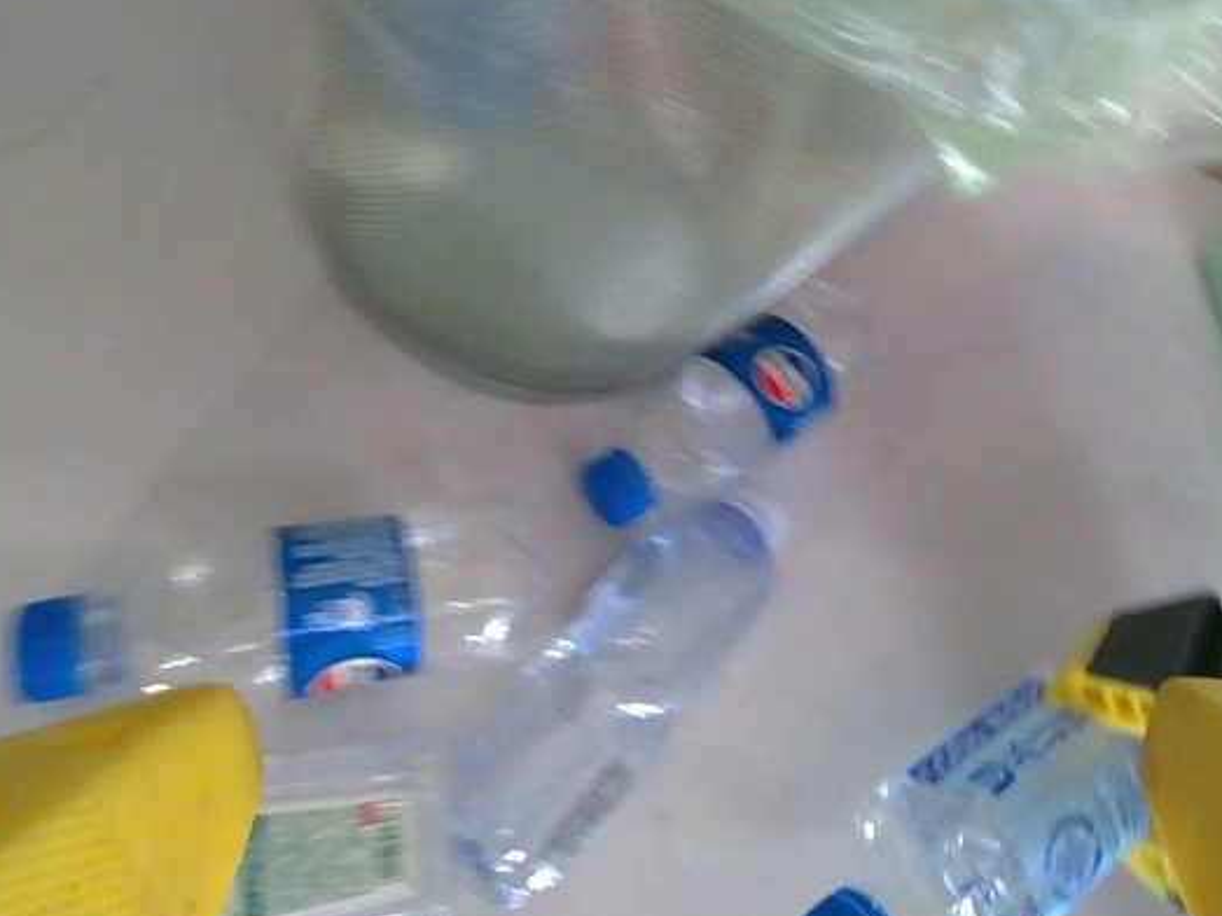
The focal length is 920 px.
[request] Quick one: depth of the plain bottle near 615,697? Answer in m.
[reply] It's roughly 0.364 metres from the lens.
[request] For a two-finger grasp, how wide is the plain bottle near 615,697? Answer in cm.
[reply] That'd be about 5.7 centimetres.
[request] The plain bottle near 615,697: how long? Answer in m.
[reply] Estimated 0.167 metres.
